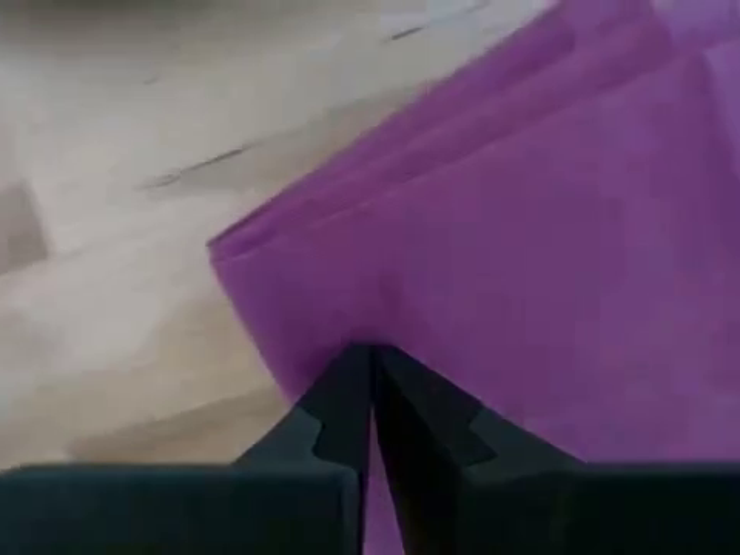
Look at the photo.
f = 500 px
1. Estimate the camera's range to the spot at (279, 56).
11.1 centimeters
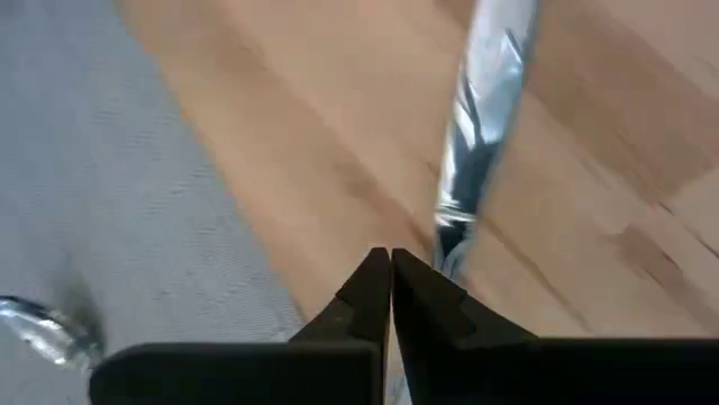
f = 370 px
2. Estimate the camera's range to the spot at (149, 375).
3.5 centimeters
